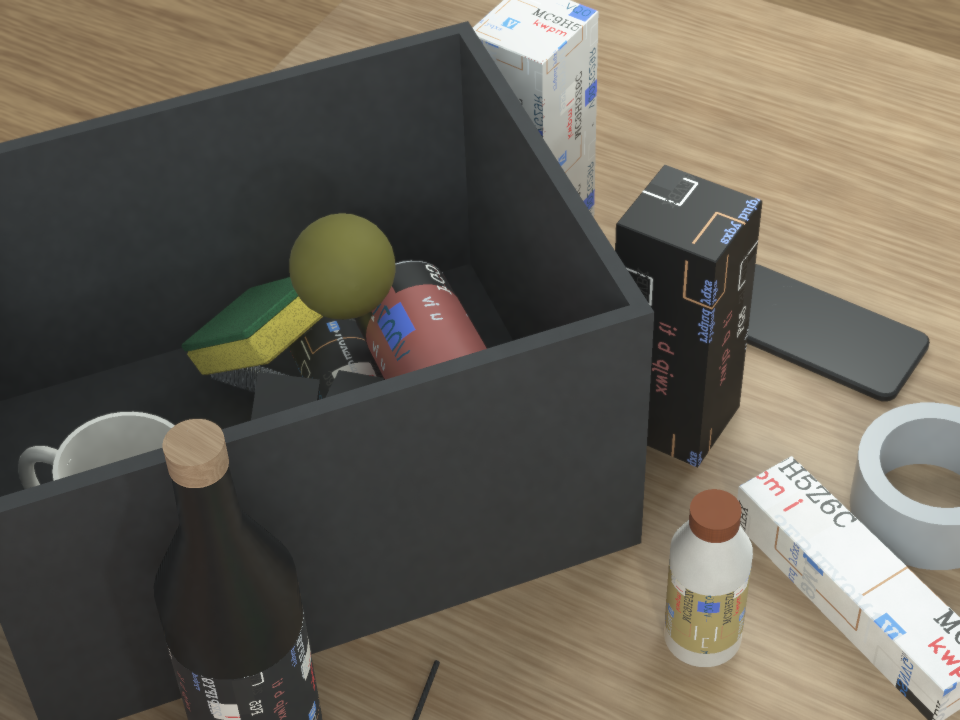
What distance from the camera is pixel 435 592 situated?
1161 mm

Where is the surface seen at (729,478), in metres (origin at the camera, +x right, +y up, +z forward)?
(0.170, -0.081, 1.244)

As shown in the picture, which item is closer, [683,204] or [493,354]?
[493,354]

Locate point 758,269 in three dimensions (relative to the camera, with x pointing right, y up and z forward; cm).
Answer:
(20.9, 6.8, 136.9)

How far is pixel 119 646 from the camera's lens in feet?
3.541

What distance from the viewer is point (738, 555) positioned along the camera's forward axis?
107.5 cm

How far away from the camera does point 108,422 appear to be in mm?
1135

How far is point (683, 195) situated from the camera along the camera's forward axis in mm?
1147

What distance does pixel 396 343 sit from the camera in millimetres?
1136

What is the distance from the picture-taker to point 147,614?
3.505 ft

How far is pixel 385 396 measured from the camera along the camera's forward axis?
1012 millimetres

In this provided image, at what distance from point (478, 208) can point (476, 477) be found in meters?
0.288

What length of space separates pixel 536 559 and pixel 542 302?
0.576ft

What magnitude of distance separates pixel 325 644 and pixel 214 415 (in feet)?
0.712

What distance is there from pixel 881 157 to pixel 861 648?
1.564 feet

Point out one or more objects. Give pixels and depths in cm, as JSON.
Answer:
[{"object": "sponge", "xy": [251, 329], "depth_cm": 117.1}, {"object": "bottle", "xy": [708, 581], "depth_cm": 107.6}]

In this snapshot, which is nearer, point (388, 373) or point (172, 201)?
point (388, 373)

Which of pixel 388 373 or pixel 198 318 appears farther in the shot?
pixel 198 318
